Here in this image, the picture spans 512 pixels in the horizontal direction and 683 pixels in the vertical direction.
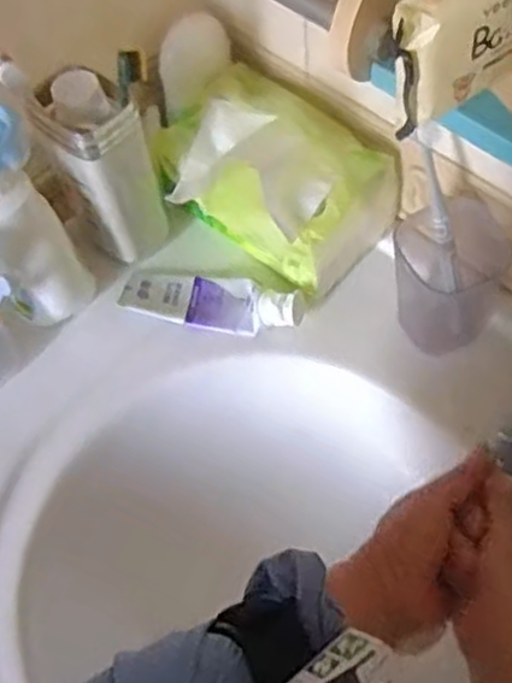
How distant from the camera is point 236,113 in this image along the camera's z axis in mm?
641

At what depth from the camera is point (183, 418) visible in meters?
0.64

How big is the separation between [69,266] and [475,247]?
12.12 inches

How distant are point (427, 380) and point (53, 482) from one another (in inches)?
11.52

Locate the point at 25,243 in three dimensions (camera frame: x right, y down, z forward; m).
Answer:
(-0.162, -0.071, 0.589)

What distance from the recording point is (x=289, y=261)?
624mm

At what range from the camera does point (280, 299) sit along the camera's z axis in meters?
0.63

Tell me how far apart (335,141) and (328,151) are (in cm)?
1.7

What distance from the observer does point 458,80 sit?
0.38 meters

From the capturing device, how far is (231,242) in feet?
2.27

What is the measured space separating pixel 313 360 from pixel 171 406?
11.7 centimetres

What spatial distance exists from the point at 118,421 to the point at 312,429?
152 millimetres

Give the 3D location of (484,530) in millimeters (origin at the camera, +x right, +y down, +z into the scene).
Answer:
(133, 108, 469)

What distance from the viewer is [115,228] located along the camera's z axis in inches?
25.39

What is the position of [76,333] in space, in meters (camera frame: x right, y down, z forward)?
(-0.139, -0.008, 0.650)

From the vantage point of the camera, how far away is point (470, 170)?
1.927ft

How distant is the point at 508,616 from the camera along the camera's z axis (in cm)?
44.2

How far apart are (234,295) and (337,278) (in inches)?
3.34
